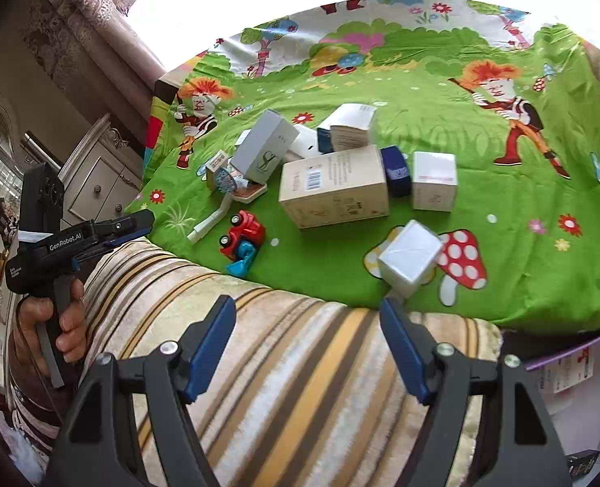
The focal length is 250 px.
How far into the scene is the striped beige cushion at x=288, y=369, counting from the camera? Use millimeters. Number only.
128

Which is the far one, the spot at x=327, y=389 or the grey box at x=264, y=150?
grey box at x=264, y=150

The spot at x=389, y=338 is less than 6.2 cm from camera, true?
No.

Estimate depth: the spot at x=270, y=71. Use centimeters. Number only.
47.6

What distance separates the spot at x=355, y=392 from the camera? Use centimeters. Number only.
11.1

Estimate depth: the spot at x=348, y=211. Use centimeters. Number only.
22.8

